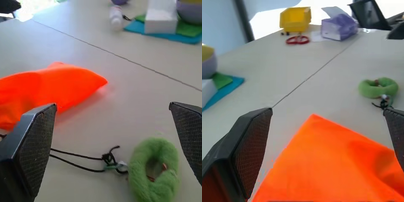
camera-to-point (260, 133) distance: 8.3 cm.
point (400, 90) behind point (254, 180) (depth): 23.2 cm.
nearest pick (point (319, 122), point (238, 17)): Point (319, 122).
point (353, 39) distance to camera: 57.8 cm.
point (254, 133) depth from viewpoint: 7.6 cm.
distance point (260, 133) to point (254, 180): 2.1 cm.
